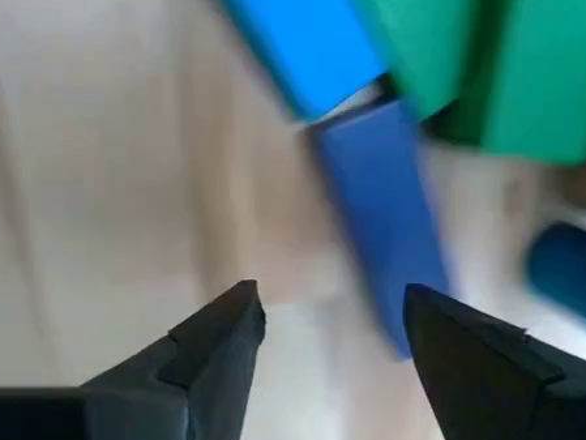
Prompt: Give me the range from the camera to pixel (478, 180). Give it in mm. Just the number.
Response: 132

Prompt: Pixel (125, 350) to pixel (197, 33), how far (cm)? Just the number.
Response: 9.3

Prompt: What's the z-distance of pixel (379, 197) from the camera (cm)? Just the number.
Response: 11.2

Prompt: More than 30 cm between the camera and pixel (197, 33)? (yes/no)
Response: no

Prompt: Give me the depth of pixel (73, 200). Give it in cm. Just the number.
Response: 11.2

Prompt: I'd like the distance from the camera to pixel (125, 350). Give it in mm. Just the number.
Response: 127

